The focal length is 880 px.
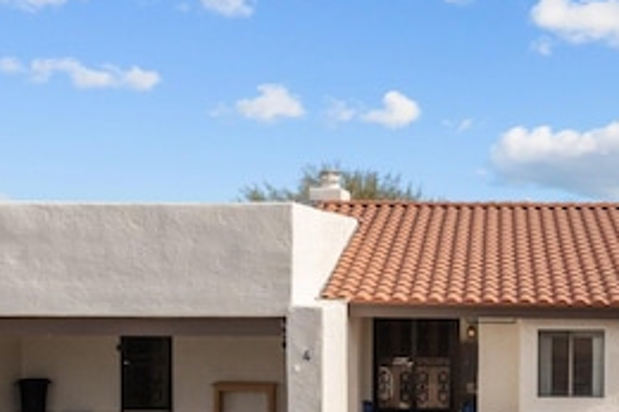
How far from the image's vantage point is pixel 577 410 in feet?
46.0

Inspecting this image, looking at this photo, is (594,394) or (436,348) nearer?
(594,394)

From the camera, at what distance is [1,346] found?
20.1m

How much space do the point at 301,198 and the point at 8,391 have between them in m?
21.2

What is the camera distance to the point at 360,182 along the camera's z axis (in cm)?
4240

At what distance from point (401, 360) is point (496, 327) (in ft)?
14.1

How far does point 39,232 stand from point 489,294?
717cm

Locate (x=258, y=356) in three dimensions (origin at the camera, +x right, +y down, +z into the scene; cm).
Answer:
(-110, 337, 1990)

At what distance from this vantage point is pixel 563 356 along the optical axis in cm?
1442

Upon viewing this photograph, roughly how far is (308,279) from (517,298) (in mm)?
3511

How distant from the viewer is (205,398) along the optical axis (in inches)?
792

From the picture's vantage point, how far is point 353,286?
15489 millimetres

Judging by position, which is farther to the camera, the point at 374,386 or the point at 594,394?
the point at 374,386

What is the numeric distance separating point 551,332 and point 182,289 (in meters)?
6.06

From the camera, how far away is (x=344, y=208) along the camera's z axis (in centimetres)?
2021

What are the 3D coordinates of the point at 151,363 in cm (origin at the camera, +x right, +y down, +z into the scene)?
(-347, 359, 2054)

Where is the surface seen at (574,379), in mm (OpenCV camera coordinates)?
(4510, 2964, 14303)

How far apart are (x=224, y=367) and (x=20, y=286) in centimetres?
652

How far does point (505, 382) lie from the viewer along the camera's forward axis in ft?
48.5

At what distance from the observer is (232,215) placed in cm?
1387
